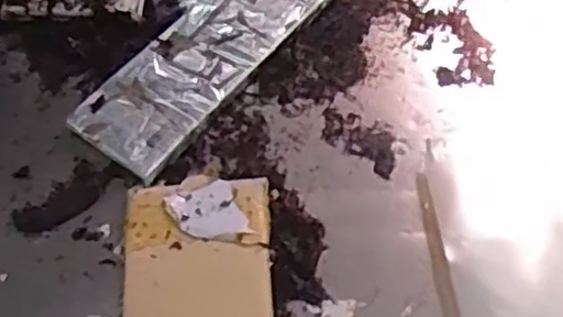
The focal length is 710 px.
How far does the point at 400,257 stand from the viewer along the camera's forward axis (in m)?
0.766

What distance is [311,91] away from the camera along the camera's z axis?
895 millimetres

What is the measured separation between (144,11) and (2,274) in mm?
398

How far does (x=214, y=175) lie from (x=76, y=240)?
17.2 centimetres

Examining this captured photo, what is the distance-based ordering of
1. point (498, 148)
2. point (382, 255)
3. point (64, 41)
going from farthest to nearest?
point (64, 41), point (498, 148), point (382, 255)

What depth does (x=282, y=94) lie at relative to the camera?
895mm

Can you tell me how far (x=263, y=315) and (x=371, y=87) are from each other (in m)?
0.326

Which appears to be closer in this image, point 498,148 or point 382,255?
point 382,255

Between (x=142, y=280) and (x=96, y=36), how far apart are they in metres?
0.363

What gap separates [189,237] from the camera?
769mm

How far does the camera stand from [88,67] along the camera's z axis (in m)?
0.929

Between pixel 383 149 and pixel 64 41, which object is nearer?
pixel 383 149

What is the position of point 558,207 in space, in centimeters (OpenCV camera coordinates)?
(30.0, 5.2, 80.3)

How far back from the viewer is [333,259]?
30.29 inches

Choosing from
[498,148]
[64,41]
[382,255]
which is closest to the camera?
[382,255]

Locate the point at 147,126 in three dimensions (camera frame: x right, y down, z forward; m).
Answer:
(-0.161, -0.039, 0.851)

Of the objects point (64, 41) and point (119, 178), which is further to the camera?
point (64, 41)

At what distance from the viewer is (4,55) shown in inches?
38.24

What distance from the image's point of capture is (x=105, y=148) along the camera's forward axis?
835 millimetres

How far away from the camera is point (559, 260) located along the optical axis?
0.723 metres

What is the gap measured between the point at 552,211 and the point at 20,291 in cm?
58.3

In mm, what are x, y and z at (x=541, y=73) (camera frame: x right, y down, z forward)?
(323, -107, 906)

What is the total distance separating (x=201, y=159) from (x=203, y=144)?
0.74 inches
